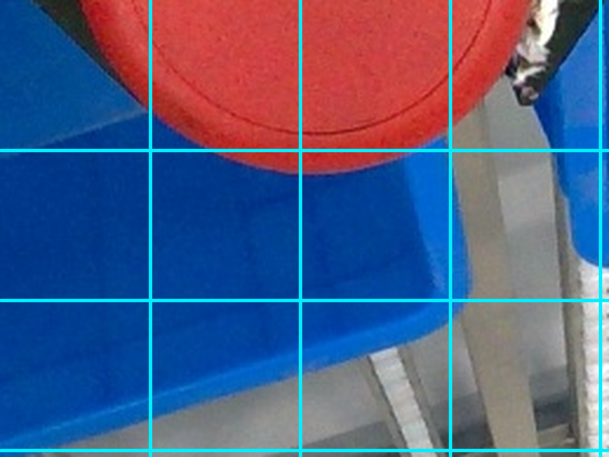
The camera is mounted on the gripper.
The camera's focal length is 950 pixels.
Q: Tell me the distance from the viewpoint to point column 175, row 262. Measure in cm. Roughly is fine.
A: 40 cm.
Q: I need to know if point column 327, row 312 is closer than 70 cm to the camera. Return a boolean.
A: True
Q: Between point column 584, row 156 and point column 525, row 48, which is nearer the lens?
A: Point column 525, row 48.
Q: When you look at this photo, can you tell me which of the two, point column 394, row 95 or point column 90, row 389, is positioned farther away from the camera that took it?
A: Point column 90, row 389.
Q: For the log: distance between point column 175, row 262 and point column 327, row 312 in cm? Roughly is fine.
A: 7 cm.
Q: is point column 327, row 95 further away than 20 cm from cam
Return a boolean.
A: False
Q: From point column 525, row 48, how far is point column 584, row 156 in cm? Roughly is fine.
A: 25 cm.
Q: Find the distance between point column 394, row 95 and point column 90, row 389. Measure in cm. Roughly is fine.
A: 32 cm.
